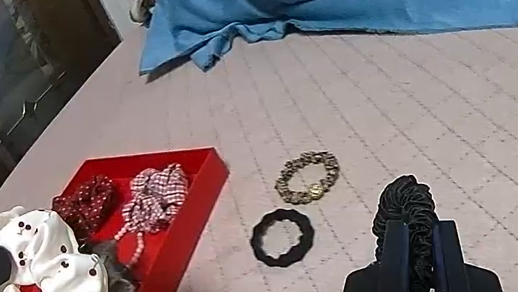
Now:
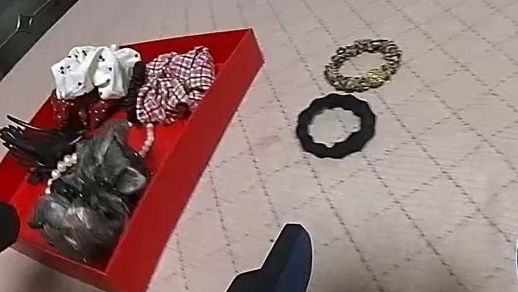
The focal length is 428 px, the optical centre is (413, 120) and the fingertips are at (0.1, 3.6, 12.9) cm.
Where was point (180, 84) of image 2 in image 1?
[158, 202]
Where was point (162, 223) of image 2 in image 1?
out of view
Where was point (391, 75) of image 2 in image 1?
[329, 187]
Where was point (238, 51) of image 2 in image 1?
[204, 167]
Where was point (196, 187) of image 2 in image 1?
out of view
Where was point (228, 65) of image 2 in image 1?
[196, 181]
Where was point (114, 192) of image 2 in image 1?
out of view
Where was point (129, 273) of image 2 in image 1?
out of view
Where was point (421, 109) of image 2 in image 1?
[351, 220]
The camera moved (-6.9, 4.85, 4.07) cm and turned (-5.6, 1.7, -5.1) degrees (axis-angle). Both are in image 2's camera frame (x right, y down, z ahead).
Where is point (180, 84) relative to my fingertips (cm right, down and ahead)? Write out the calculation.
Same point in image 1: (158, 202)
Lens distortion: too large to triangulate
Depth ≈ 29.2 cm
Right of the camera ≈ -17.8 cm
Down from the camera ≈ -2.7 cm
From the fingertips = (right, down, depth) - fingertips = (-17.8, -2.7, 29.2) - (0.1, 3.6, 12.9) = (-17.9, -6.3, 16.3) cm
Between the fingers? no
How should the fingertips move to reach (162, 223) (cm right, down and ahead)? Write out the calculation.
Same point in image 1: out of view, so can't triangulate
Depth ≈ 22.6 cm
Right of the camera ≈ -15.5 cm
Down from the camera ≈ 6.4 cm
From the fingertips = (right, down, depth) - fingertips = (-15.5, 6.4, 22.6) - (0.1, 3.6, 12.9) = (-15.6, 2.8, 9.7) cm
Between the fingers? no
